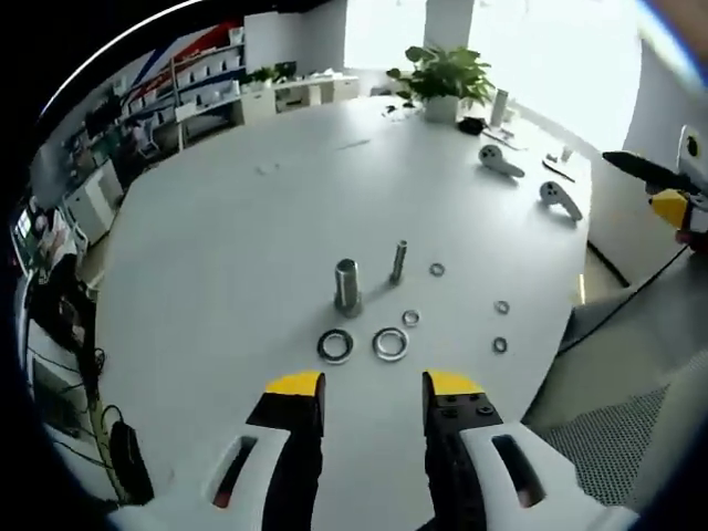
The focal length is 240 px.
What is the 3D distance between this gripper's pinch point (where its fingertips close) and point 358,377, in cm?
8.9

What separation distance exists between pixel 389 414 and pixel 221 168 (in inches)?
24.54

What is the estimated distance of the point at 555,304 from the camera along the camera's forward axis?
254 mm

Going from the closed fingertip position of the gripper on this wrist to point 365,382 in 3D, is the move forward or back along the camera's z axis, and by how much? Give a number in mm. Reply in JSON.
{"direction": "forward", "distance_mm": 72}

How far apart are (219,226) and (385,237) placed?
0.889 feet

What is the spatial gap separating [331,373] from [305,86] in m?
4.128

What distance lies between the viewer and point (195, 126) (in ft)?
9.936

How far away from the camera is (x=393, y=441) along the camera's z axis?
162mm

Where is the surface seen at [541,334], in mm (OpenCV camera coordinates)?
(212, 78, 227)

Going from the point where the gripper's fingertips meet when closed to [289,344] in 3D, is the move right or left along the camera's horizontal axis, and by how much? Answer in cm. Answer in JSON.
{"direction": "left", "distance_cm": 7.8}

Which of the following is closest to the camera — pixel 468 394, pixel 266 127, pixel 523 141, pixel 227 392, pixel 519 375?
pixel 468 394

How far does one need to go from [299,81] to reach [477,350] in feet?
11.958

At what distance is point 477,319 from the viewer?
0.790 feet

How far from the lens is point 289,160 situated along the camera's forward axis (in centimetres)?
46.9

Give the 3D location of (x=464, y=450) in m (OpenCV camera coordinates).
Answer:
(0.027, 0.052, 0.050)

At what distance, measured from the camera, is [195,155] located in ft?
1.859

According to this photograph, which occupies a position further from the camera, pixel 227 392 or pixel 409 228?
pixel 409 228

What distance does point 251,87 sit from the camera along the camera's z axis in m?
2.066

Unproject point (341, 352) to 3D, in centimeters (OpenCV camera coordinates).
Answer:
(-2.8, 7.7, 21.4)

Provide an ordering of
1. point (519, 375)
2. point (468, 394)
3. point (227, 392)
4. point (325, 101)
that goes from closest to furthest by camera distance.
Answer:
point (468, 394)
point (227, 392)
point (519, 375)
point (325, 101)

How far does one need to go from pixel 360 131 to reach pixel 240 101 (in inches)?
98.04

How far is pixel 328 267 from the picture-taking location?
0.915 feet

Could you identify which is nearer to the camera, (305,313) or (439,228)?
(305,313)

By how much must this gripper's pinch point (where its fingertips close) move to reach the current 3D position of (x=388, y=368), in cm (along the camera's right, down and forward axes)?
(2.0, 4.1, 8.2)

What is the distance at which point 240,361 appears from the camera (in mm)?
198

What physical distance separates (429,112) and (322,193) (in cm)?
71.9

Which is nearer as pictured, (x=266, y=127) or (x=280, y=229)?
(x=280, y=229)
